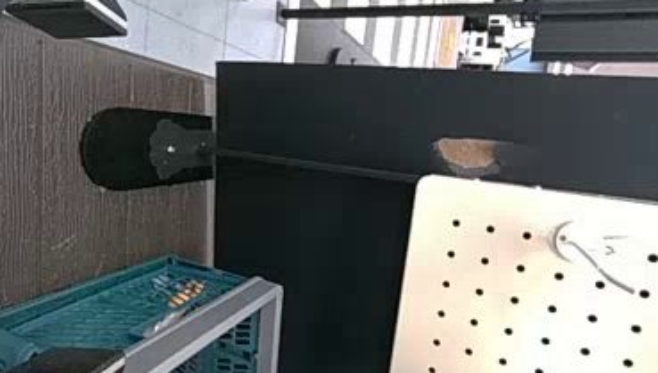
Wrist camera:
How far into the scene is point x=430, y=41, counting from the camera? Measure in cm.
Around 421.7 centimeters.
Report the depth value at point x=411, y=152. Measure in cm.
About 42.3 centimeters from the camera.
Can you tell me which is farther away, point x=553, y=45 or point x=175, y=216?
I'd go with point x=553, y=45.
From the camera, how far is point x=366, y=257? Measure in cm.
It's 45.7 centimeters away.
